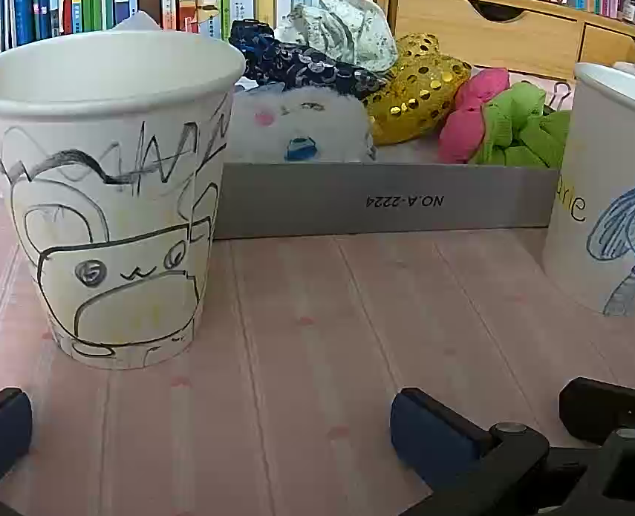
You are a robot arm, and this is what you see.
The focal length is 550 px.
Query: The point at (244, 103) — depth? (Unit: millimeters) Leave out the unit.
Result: 241
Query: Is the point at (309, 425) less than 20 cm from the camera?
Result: yes
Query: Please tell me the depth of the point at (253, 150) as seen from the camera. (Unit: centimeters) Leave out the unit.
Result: 22.6
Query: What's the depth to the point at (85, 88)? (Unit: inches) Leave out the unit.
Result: 6.1
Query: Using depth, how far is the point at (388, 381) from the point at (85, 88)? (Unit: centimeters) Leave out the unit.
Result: 13.0
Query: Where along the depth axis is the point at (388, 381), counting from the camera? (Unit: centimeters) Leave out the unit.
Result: 16.8
